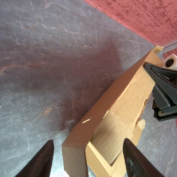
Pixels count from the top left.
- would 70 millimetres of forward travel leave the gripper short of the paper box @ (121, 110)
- Nope.
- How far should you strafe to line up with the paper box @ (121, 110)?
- 44 millimetres right.
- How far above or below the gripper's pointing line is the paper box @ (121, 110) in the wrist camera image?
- 4 millimetres up.
